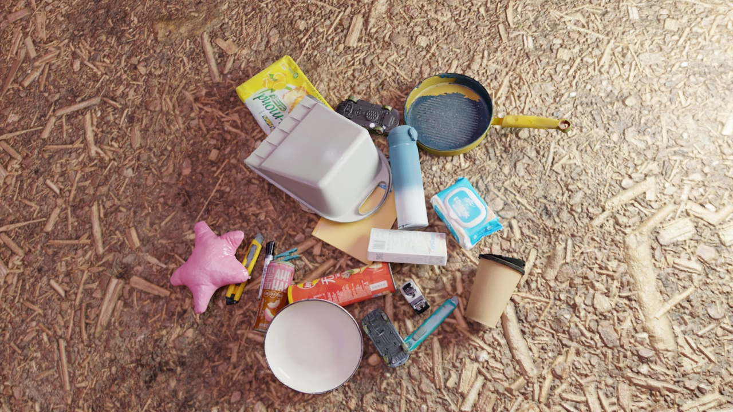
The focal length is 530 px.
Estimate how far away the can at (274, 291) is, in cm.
109.0
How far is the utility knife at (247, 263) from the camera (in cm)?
114.5
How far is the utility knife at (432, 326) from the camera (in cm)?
104.4
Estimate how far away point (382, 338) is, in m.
1.02
